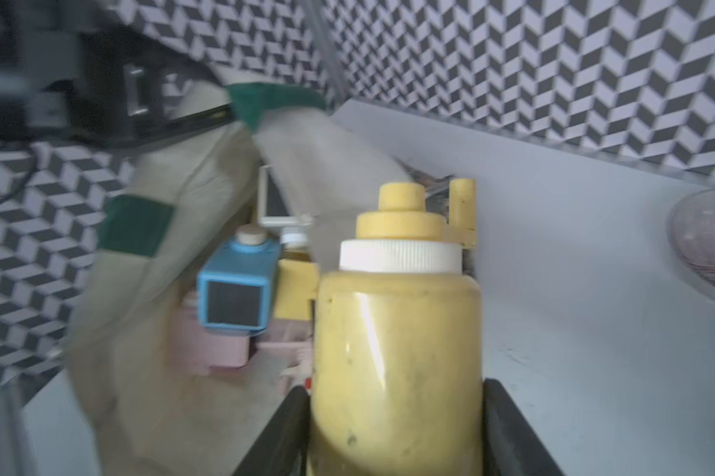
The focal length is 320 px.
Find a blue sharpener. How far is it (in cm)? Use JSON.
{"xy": [237, 274], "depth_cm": 26.4}
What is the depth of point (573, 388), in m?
0.297
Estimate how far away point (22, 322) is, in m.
0.497
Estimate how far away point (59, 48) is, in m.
0.163
